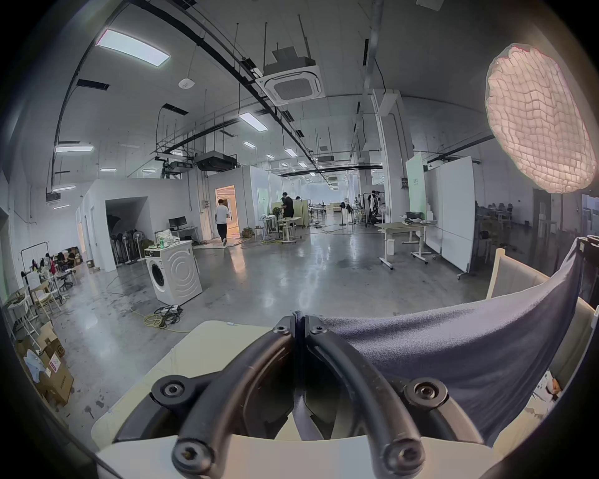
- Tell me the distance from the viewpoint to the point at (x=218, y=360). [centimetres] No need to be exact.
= 70
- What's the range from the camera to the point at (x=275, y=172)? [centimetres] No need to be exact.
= 745
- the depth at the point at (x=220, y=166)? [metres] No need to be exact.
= 6.20
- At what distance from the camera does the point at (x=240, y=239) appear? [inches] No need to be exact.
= 258
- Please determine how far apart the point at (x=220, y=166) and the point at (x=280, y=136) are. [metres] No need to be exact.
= 2.66
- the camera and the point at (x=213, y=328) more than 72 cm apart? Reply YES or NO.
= YES.
